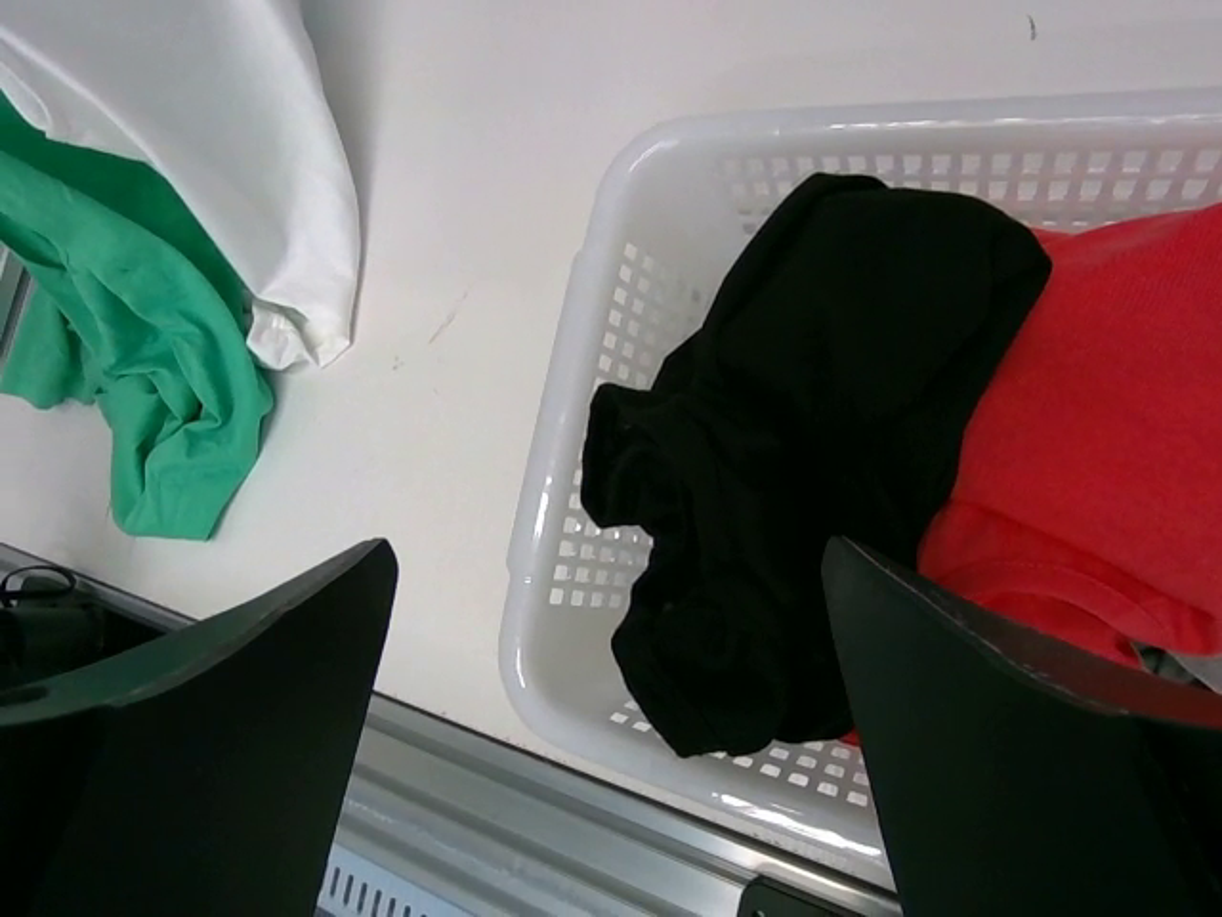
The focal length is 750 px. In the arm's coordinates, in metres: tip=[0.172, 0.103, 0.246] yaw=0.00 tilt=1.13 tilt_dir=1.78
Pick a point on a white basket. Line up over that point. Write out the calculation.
White basket: at (1066, 163)
Where the gripper would land: (723, 578)
Offset right in the image ~ 0.115 m
Offset up in the image ~ 0.146 m
Image right, in the arm's axes = (cos(yaw), sin(yaw)) = (cos(0.00), sin(0.00)) = (1.000, 0.000)
Image up, in the arm's axes = (-sin(yaw), cos(yaw)) = (0.000, 1.000)
Move = offset right * image right + offset up * image up = 0.115 * (1.000, 0.000) + 0.146 * (0.000, 1.000) = (0.115, 0.146) m
Goal = tip + move = (0.172, 0.103) + (0.115, 0.146) = (0.287, 0.249) m
Length of the move = sqrt(0.115**2 + 0.146**2) = 0.186 m
Lined up to begin with (within 0.02 m)? 0.186 >= 0.02, so no
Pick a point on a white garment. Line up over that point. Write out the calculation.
White garment: at (201, 90)
Where the gripper would land: (723, 578)
Offset right in the image ~ -0.317 m
Offset up in the image ~ 0.295 m
Image right, in the arm's axes = (cos(yaw), sin(yaw)) = (cos(0.00), sin(0.00)) = (1.000, 0.000)
Image up, in the arm's axes = (-sin(yaw), cos(yaw)) = (0.000, 1.000)
Move = offset right * image right + offset up * image up = -0.317 * (1.000, 0.000) + 0.295 * (0.000, 1.000) = (-0.317, 0.295) m
Goal = tip + move = (0.172, 0.103) + (-0.317, 0.295) = (-0.145, 0.398) m
Length of the move = sqrt((-0.317)**2 + 0.295**2) = 0.433 m
Lined up to begin with (within 0.02 m)? 0.433 >= 0.02, so no
